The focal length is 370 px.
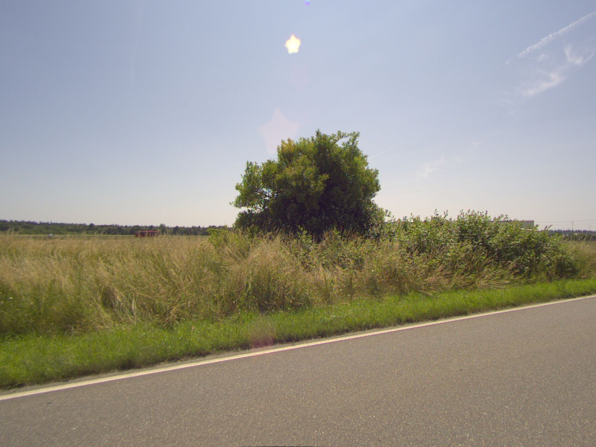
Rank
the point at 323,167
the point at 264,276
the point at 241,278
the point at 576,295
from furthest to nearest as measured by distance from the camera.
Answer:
the point at 323,167, the point at 576,295, the point at 264,276, the point at 241,278

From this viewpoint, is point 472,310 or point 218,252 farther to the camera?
point 218,252

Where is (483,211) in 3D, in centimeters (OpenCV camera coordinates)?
(740, -47, 1495)

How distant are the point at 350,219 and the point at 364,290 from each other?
566 centimetres

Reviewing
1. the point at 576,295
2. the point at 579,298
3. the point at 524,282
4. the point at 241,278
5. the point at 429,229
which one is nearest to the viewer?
the point at 241,278

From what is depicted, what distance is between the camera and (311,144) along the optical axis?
15615mm

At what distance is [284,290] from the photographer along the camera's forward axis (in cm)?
766

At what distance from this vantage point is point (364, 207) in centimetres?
1521

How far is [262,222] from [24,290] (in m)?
10.3

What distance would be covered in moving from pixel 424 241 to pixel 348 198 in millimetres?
3673

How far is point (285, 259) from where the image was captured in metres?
8.50

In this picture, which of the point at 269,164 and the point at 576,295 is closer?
the point at 576,295

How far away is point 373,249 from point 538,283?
460 cm

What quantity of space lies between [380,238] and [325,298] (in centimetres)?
519

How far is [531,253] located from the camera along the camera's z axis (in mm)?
15012

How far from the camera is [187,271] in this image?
7.64m

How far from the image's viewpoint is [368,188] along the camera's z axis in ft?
54.8

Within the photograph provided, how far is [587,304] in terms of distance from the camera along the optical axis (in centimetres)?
849

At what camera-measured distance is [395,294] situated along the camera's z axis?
9.17 metres

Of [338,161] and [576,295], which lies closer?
[576,295]

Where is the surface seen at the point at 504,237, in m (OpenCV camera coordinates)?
(7.65, 0.48, 13.88)

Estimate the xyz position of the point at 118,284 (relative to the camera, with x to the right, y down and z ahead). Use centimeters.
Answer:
(-354, 115, 711)

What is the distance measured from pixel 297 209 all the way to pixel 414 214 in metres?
4.80
